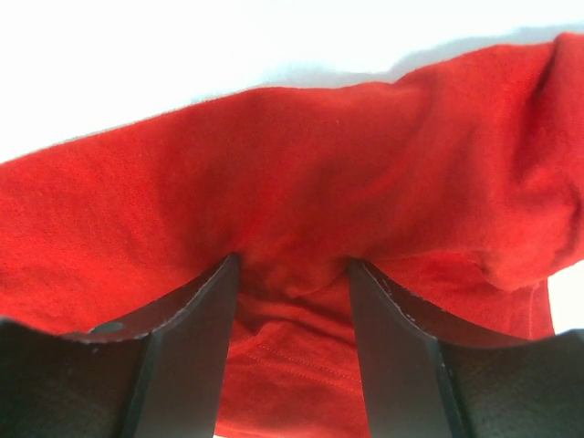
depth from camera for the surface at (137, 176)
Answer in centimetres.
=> It's about 14.1 centimetres away.
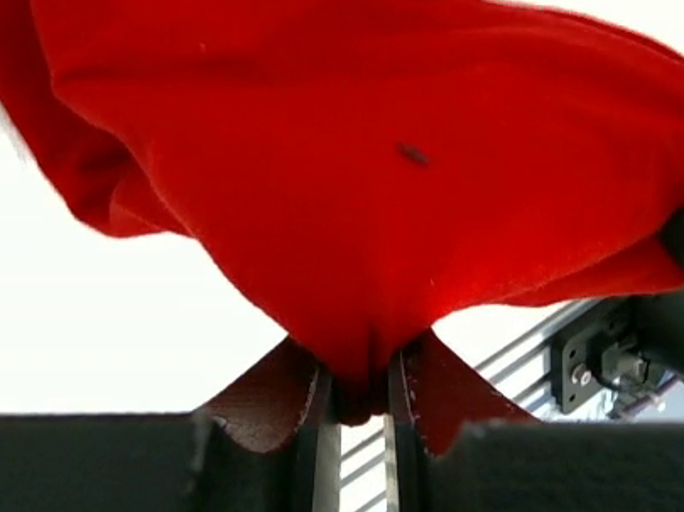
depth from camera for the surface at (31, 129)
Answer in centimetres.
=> It's about 20.1 centimetres away.
